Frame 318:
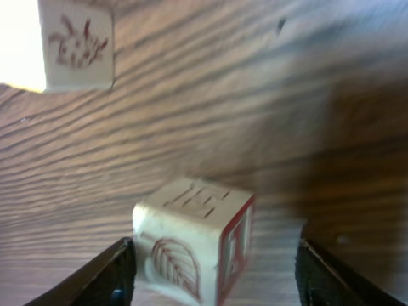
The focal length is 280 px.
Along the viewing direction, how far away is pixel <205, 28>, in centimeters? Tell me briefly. Somewhere near 9.0 centimeters.
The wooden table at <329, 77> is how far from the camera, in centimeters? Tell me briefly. Roughly 7.6 centimeters from the viewpoint.
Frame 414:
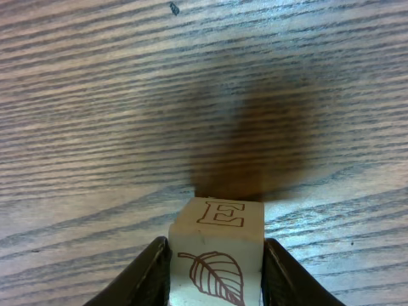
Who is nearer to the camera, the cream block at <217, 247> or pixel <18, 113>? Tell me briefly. The cream block at <217, 247>, by the look of it.
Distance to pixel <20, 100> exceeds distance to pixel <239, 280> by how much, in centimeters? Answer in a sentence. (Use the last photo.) I'd say 3.7 centimeters.
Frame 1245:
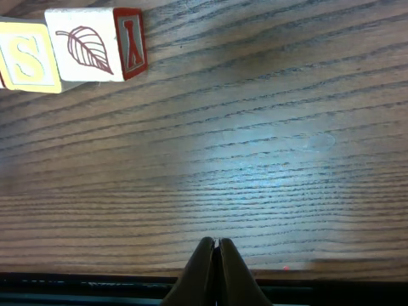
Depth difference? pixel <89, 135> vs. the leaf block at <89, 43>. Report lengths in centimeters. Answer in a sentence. That's about 5.9 centimeters.
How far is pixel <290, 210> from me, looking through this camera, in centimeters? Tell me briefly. Somewhere near 17.3 centimeters.
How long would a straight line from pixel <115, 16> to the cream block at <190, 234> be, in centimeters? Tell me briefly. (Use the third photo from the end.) 8.6 centimeters
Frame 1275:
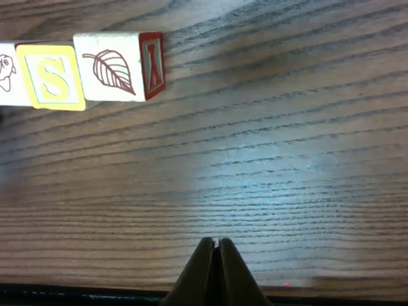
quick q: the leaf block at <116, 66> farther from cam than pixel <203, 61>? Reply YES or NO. NO.
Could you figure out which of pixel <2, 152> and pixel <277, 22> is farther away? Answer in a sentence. That's pixel <2, 152>.
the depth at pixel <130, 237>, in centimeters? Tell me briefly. 20.8 centimeters or so.
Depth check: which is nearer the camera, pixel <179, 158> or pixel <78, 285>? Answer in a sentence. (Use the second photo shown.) That's pixel <179, 158>.
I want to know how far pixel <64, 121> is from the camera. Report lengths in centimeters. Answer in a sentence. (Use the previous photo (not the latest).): It's about 17.5 centimeters away.
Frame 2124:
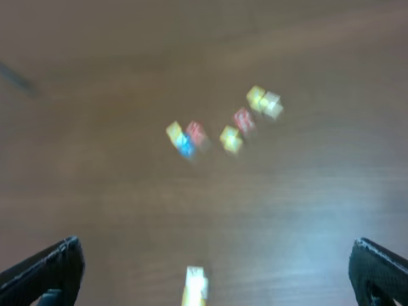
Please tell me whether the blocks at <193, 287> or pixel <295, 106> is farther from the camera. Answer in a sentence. Pixel <295, 106> is further.
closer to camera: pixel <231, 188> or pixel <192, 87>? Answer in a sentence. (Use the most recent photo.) That's pixel <231, 188>.
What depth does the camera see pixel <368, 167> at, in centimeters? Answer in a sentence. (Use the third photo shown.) I'd estimate 15.0 centimeters.
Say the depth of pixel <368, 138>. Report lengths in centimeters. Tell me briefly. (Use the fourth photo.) About 14.3 centimeters from the camera.
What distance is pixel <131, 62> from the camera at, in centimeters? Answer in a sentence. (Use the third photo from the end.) It's about 12.9 centimeters away.
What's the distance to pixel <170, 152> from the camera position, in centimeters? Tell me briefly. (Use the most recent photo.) 61.7 centimeters.
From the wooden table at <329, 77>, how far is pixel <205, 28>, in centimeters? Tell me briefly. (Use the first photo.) About 4.2 centimeters.
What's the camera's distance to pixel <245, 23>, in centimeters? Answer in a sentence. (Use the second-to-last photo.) It's about 13.2 centimeters away.
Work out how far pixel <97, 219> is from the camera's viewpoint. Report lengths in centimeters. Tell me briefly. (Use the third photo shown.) Looks like 20.9 centimeters.
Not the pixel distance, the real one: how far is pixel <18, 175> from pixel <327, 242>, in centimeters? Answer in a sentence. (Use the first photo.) That's roughly 17.2 centimeters.
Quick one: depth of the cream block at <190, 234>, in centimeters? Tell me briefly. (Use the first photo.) Roughly 7.8 centimeters.
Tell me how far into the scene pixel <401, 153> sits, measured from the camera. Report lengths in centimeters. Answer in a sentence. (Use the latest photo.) It's roughly 42.8 centimeters from the lens.
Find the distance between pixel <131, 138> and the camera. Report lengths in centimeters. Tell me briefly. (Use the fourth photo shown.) About 17.2 centimeters.
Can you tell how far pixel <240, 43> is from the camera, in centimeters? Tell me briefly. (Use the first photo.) Approximately 8.6 centimeters.
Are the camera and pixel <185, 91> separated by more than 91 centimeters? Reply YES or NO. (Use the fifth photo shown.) NO.
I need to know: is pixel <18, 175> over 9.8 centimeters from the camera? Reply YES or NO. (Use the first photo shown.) YES.
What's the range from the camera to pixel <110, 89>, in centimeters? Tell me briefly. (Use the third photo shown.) 15.9 centimeters, roughly.
